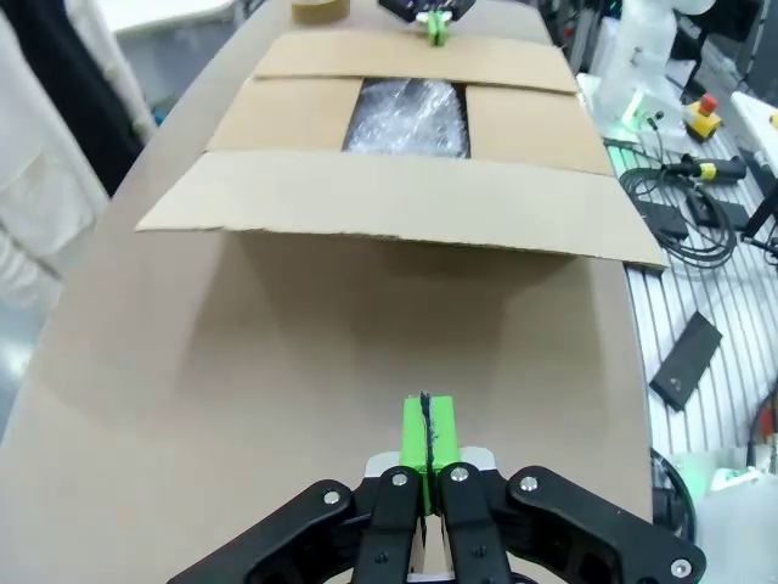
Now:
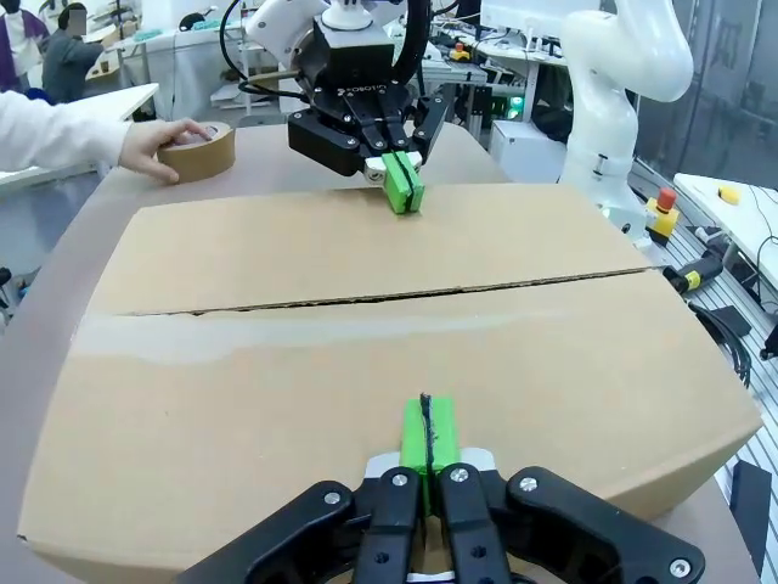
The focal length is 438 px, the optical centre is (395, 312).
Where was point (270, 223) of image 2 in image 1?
[355, 43]
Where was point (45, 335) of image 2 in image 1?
[203, 108]
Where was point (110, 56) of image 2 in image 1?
out of view
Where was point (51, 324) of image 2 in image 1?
[207, 102]
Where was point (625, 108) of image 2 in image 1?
[662, 16]
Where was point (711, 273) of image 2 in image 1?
[732, 173]
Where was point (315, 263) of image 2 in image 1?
[373, 60]
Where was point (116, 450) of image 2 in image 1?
[262, 116]
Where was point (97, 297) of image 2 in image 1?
[257, 68]
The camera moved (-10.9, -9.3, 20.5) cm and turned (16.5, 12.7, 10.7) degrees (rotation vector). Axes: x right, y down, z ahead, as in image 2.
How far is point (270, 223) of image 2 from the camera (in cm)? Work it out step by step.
Same point in image 1: (355, 43)
Lens distortion: too large to triangulate
Estimated depth: about 25.8 cm
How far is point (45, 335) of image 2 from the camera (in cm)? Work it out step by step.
Same point in image 1: (203, 108)
Lens distortion: too large to triangulate
Estimated depth: about 31.2 cm
